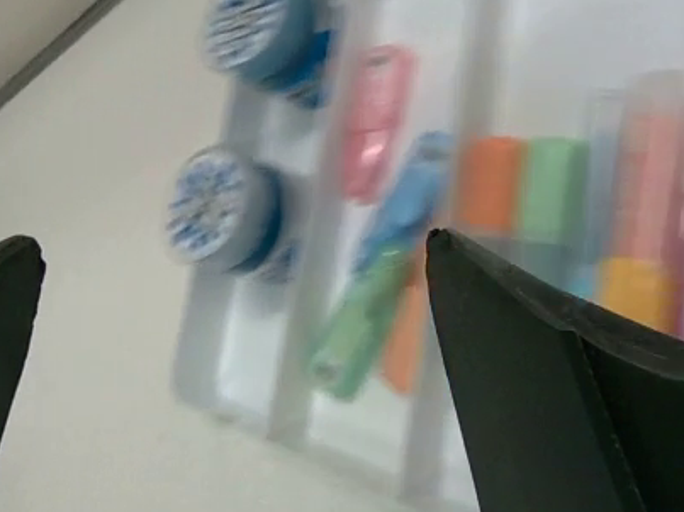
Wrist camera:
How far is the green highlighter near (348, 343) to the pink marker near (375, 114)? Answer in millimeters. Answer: 119 millimeters
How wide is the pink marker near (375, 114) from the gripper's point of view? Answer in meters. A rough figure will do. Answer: 0.03 meters
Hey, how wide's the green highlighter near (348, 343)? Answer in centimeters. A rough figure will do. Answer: 3 centimeters
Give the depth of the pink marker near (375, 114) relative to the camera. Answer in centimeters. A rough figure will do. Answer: 36 centimeters
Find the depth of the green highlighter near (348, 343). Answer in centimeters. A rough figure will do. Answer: 33 centimeters
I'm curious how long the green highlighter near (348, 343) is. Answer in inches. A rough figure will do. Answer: 3 inches
